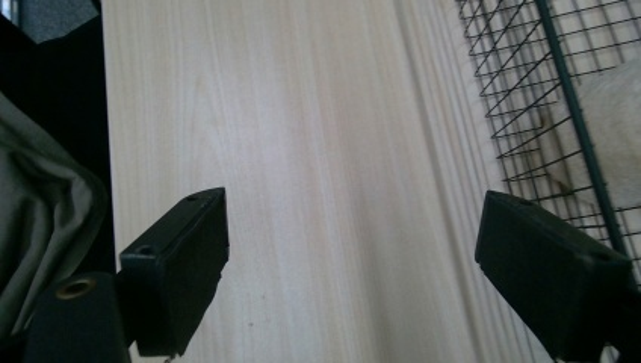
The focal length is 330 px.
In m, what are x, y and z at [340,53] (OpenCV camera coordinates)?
(0.014, -0.083, 0.213)

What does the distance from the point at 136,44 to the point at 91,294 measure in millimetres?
230

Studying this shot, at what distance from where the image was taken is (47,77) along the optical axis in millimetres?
326

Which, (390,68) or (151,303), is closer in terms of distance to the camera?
(151,303)

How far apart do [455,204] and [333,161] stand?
0.076m

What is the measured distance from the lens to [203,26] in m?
0.229

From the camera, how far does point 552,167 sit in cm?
18.0

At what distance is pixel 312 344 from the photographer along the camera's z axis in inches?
7.34

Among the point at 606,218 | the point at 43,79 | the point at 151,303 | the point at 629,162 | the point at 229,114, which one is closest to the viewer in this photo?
the point at 151,303

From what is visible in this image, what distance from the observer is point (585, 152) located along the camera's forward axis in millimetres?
108

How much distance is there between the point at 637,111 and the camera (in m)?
0.124

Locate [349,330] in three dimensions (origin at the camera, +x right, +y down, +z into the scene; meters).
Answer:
(0.017, 0.084, 0.185)

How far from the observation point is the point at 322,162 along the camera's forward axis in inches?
7.97

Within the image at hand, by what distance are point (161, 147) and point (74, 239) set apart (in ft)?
0.577

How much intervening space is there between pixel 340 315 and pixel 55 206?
293 mm

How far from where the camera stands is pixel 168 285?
0.065 metres

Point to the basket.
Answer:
(561, 68)
